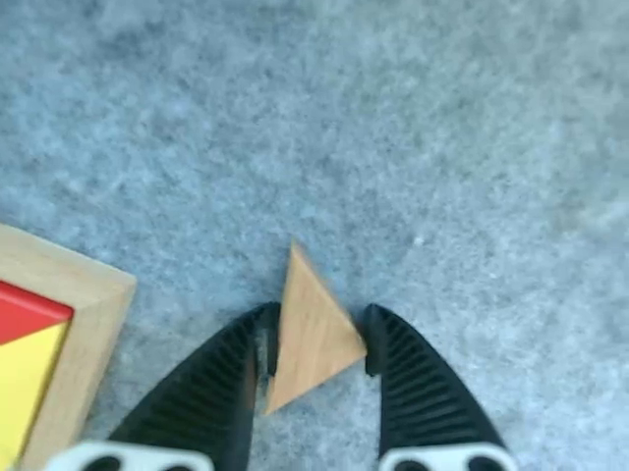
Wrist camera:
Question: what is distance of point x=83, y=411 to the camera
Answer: 11.7 centimetres

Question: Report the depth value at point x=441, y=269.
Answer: 11.6 centimetres

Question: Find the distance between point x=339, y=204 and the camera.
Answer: 11.1 centimetres

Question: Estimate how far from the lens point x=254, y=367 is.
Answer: 10.3 centimetres

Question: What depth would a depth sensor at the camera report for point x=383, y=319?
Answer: 11.0 centimetres

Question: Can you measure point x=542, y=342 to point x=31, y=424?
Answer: 13.8 centimetres

